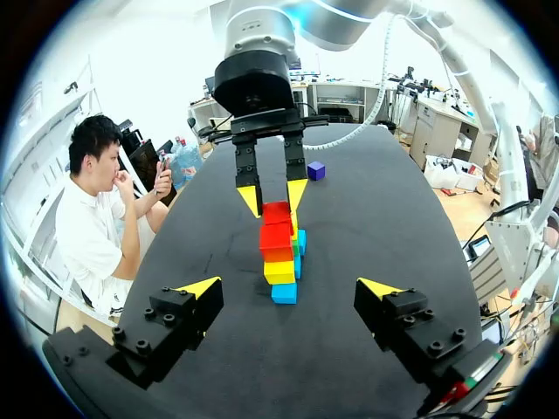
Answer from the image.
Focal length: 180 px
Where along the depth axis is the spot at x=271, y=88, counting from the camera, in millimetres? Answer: Around 132 millimetres
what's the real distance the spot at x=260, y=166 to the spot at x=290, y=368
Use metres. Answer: Around 0.474 metres
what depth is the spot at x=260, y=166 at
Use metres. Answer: Around 0.502 metres
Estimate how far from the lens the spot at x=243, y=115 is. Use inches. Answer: Around 7.0 inches
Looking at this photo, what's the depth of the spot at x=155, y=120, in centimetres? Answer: Around 166.7 centimetres
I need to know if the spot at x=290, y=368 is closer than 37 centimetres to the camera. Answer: Yes
